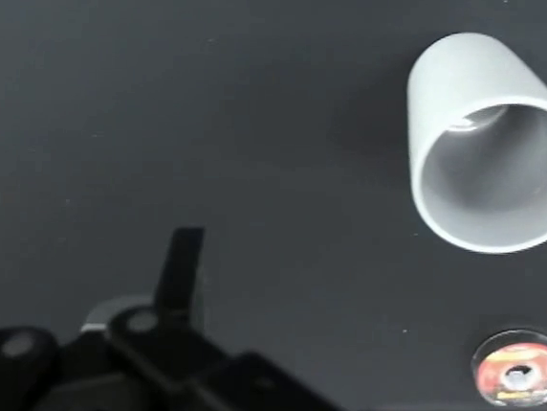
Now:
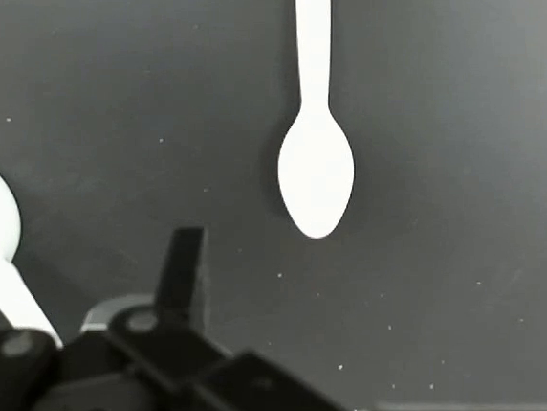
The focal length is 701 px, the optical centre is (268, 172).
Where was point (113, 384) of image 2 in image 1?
on the gripper
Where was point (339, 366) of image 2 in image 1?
out of view
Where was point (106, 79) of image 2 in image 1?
out of view
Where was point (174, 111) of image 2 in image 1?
out of view
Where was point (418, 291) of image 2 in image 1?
out of view
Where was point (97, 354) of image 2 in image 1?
on the gripper
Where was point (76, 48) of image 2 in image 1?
out of view
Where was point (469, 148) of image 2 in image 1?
out of view
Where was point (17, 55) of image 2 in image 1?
out of view
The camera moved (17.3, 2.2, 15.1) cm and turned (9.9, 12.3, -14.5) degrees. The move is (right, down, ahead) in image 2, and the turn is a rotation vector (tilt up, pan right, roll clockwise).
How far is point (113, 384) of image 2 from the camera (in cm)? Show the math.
In image 1: it moves with the camera, so can't triangulate
Depth: about 11.2 cm
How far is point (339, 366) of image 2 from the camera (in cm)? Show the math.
In image 1: out of view, so can't triangulate
Depth: about 34.0 cm
